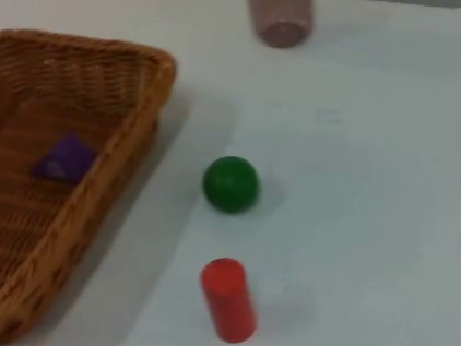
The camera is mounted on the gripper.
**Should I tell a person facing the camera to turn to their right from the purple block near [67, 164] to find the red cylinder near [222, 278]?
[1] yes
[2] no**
2

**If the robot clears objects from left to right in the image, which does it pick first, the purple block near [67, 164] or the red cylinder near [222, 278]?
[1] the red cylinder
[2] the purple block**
2

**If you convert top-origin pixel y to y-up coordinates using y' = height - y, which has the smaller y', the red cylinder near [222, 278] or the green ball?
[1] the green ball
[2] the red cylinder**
2

